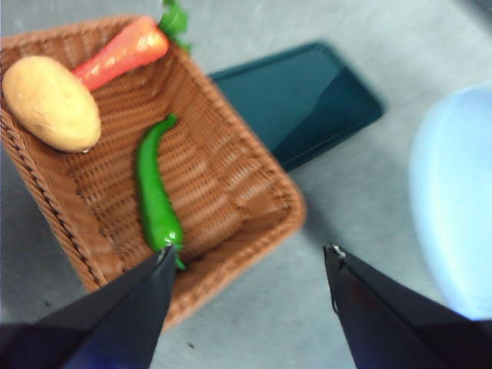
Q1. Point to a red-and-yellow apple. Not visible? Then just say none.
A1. none

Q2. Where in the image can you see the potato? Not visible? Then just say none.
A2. [53, 104]

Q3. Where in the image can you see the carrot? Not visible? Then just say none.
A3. [124, 52]

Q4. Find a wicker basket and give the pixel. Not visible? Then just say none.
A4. [254, 177]

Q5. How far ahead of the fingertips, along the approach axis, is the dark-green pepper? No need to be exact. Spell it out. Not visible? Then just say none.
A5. Seventeen centimetres

